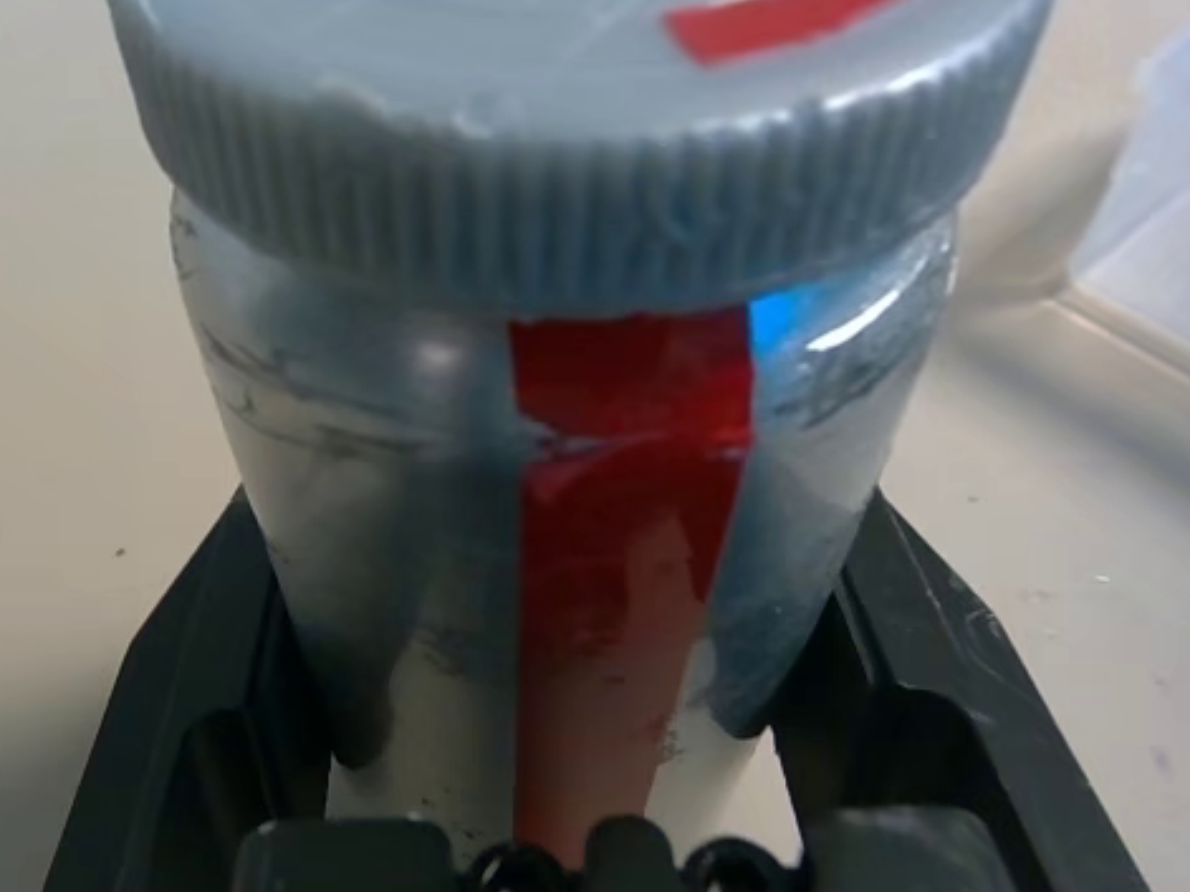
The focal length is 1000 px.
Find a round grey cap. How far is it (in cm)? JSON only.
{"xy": [577, 66], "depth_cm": 4.6}
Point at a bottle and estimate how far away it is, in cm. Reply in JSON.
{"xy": [572, 137], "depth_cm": 4.4}
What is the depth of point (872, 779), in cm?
8.1
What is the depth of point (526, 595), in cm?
6.4
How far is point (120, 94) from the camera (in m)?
0.262
